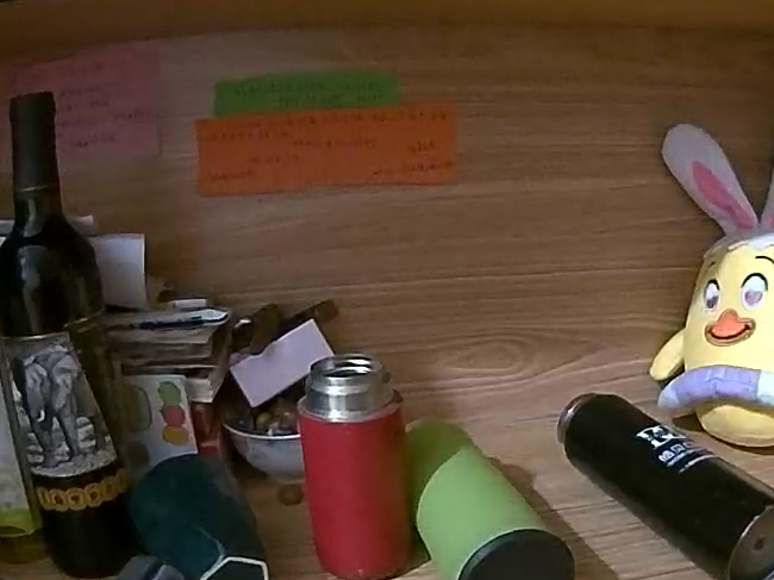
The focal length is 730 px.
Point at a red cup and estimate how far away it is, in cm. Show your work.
Location: (355, 474)
Opposite edges: (303, 471), (407, 464)
Apparent span = sqrt((407 - 303)^2 + (471 - 464)^2) = 104 px
Actual span: about 5.8 cm
Depth = focal length * actual span / apparent span = 730 * 5.8 / 104 = 40.7 cm
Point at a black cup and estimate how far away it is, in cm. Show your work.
Location: (678, 497)
Opposite edges: (654, 533), (709, 450)
Apparent span = sqrt((709 - 654)^2 + (533 - 450)^2) = 100 px
Actual span: about 6.1 cm
Depth = focal length * actual span / apparent span = 730 * 6.1 / 100 = 44.5 cm
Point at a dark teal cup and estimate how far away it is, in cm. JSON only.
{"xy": [204, 538], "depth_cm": 36.1}
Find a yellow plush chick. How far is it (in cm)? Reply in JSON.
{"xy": [755, 329], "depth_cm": 53.2}
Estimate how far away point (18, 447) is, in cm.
38.8
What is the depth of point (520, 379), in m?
0.644
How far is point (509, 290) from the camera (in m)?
0.617
